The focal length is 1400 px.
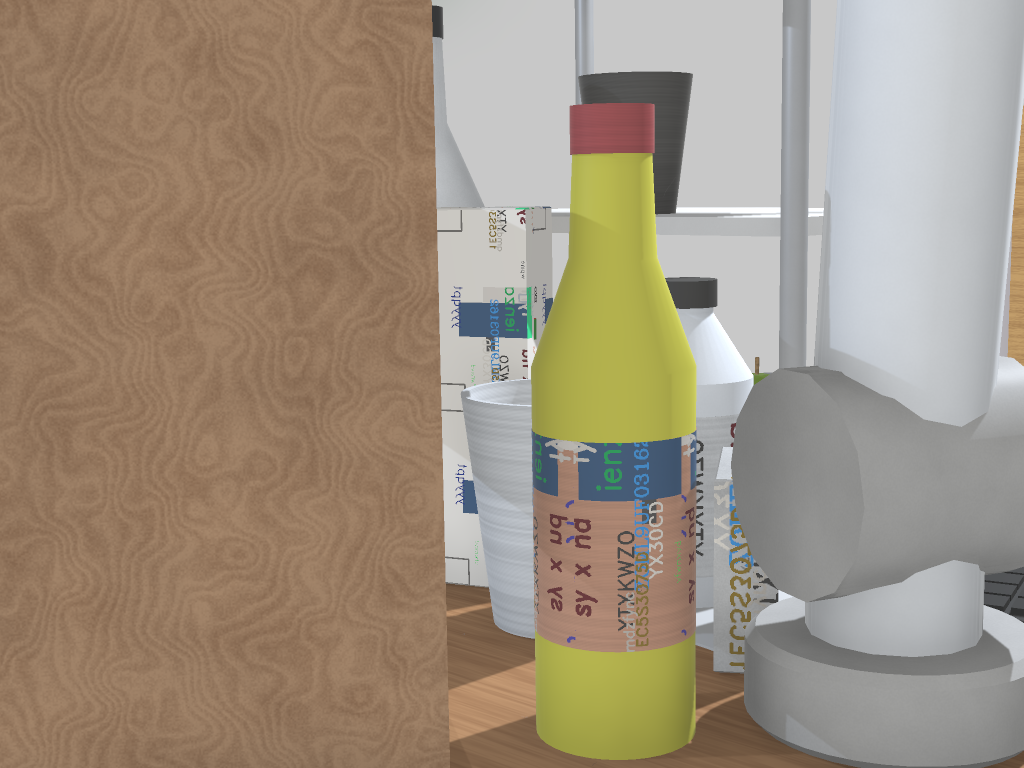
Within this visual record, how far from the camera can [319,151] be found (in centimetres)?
42.5

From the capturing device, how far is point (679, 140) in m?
0.85

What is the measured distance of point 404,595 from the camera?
1.474ft

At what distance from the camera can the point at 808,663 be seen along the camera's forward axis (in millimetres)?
493

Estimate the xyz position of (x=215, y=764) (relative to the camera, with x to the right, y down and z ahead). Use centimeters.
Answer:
(-9.4, 12.1, 44.4)

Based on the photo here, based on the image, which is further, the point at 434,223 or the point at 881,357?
the point at 881,357

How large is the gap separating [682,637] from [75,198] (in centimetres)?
25.6

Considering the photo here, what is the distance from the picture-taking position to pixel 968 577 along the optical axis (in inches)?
19.64

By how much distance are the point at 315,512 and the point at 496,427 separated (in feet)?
0.60

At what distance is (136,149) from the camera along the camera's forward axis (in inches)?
16.28

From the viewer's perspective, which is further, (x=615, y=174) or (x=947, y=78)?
(x=615, y=174)

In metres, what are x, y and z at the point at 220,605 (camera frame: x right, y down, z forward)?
(-0.091, 0.069, 0.437)

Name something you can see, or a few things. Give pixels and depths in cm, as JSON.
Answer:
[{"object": "bottle", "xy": [614, 466], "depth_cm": 48.4}]

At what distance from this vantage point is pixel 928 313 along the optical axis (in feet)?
1.55

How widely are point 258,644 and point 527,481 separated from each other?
0.636 feet

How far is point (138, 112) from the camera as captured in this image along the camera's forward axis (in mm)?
412

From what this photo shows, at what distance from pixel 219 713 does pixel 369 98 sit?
19.8 cm
